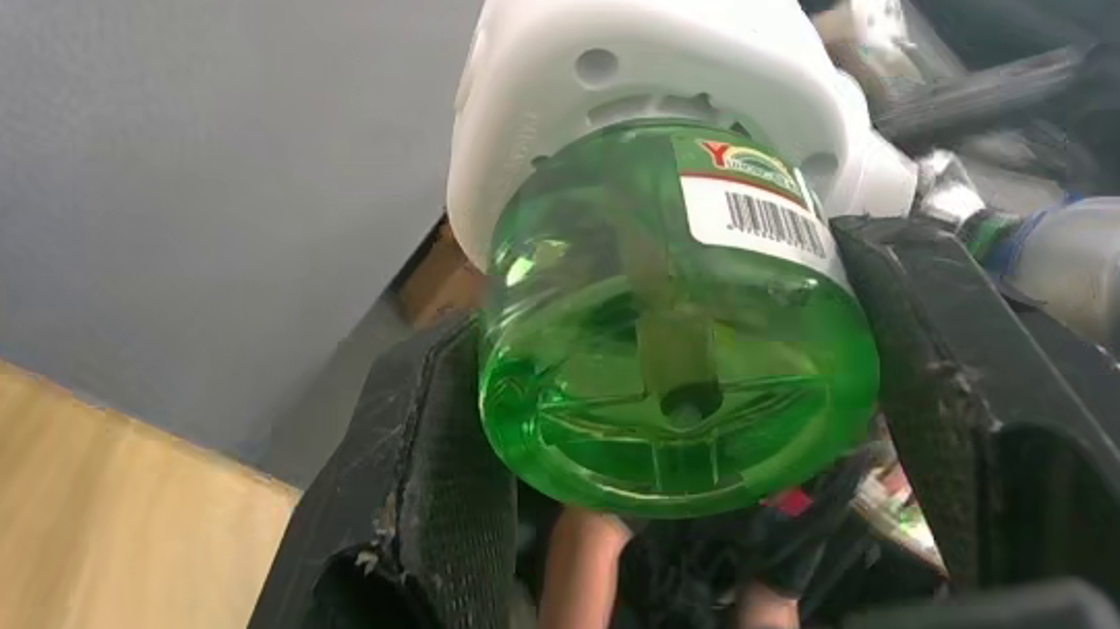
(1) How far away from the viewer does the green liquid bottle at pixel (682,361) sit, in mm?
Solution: 84 millimeters
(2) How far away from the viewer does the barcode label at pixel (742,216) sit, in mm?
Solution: 82 millimeters
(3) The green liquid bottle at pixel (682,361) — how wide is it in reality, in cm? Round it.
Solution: 4 centimeters
